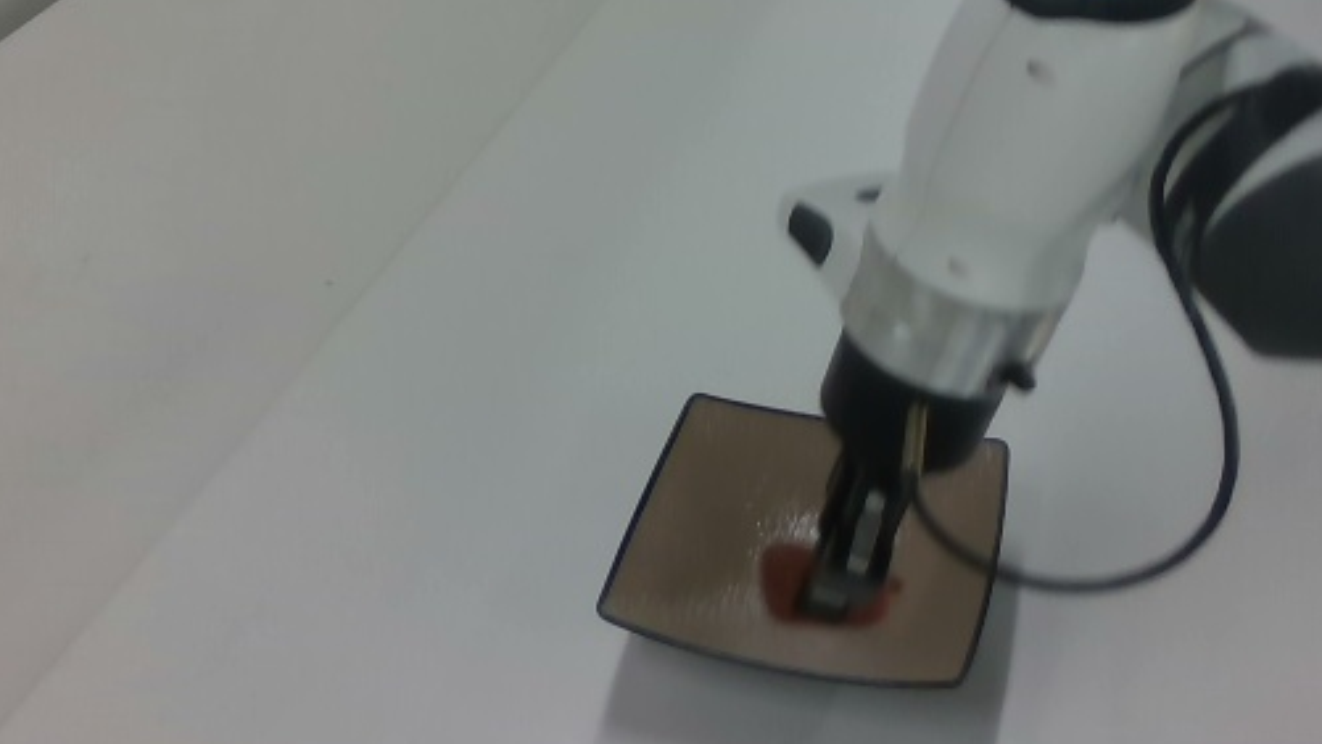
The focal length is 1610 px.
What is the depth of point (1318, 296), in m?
0.577
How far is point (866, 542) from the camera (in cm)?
69.9
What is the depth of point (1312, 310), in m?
0.580
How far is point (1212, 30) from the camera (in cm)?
61.3
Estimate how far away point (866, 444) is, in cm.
68.8
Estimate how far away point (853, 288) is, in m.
0.665
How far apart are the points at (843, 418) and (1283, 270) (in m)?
0.193
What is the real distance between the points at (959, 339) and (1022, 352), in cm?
3.0
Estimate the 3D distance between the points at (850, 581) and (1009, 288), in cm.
16.3
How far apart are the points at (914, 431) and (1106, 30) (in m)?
0.196
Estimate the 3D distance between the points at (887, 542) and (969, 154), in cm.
22.3
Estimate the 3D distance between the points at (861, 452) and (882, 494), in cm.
2.3
